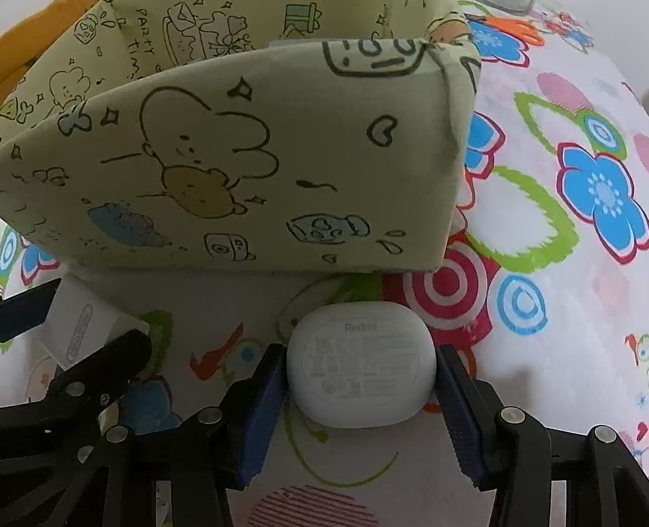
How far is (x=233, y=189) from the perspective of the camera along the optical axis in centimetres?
7.6

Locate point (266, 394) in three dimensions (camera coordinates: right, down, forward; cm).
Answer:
(-1.7, 3.8, 8.9)

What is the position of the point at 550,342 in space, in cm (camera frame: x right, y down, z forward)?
(9.7, 3.4, 11.4)

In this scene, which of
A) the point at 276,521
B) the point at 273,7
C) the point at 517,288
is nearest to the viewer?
the point at 276,521

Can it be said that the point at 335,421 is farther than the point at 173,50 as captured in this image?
No

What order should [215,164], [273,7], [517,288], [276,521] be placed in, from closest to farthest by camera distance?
[215,164], [276,521], [517,288], [273,7]

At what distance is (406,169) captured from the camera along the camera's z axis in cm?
6.6

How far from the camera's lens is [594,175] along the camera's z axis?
0.15 metres

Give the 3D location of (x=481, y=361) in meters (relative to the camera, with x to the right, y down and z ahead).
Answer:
(0.062, 0.040, 0.116)

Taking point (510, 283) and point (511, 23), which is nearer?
point (510, 283)

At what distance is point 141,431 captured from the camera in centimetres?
11.8

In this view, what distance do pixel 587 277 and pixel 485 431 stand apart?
0.370ft

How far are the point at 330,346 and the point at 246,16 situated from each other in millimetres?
187

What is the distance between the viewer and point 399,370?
0.328 ft

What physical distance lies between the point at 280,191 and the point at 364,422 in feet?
0.25

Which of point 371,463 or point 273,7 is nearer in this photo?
point 371,463

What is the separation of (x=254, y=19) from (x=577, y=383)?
25.6 cm

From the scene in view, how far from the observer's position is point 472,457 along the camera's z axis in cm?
6.4

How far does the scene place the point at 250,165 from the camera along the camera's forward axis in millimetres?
68

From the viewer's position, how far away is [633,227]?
5.10 inches

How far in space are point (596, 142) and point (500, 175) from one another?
0.10 metres

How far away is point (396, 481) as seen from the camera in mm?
102

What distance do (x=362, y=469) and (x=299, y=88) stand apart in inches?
4.80
